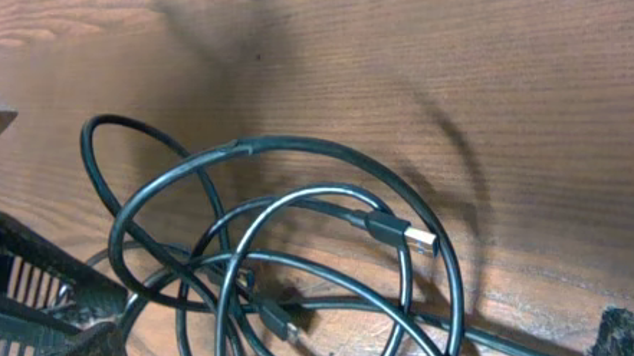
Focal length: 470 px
Quick one: the spot at pixel (227, 43) or the spot at pixel (489, 55), which is farther out from the camera? the spot at pixel (227, 43)
What is the depth value of the spot at pixel (65, 300)? roughly 245 mm
Find which of the spot at pixel (370, 50) and the spot at pixel (624, 287) lies farther from the camera. the spot at pixel (370, 50)
The spot at pixel (383, 299) nearer to the lens than the spot at pixel (334, 200)? yes
How far do you reckon the spot at pixel (624, 287) is from the spot at pixel (489, 55)? roughly 124 mm
